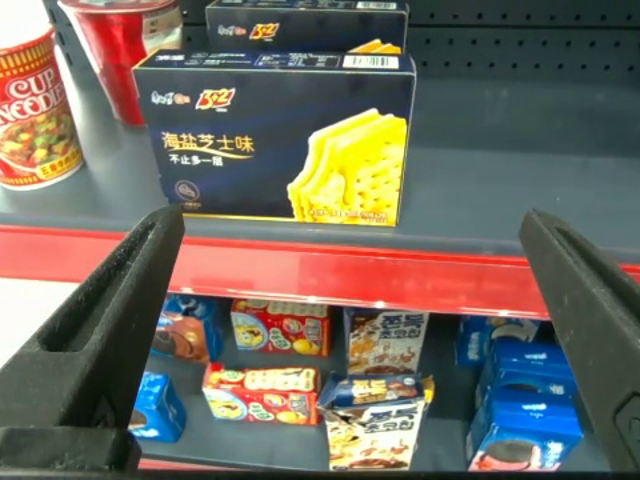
Input: how far away is the noodle cup seen at (11, 108) from the camera in this shot
[1] 0.151 meters [2] 0.072 meters [3] 0.669 meters [4] 0.318 meters
Output: 4
Input: From the camera's point of view, how much farther is the point at (410, 282) than the point at (70, 447)?
[1] 0.449 meters [2] 0.806 meters [3] 0.250 meters [4] 0.139 meters
Output: 3
Input: How far back from the lens is the blue box seen at (278, 140)?
[1] 0.809 meters [2] 1.354 meters [3] 0.289 meters [4] 0.483 meters
Output: 3
Input: I'd like to know which is nearer the camera: the point at (462, 442) or the point at (436, 182).
[1] the point at (436, 182) [2] the point at (462, 442)
Output: 1
Input: Is the point at (96, 299) less than 0.07 meters out from the lens?
[1] No [2] Yes
Output: 1
Input: Quick one: depth of the point at (510, 254)?
[1] 0.297 meters [2] 0.142 meters [3] 0.619 meters [4] 0.068 meters
Output: 1
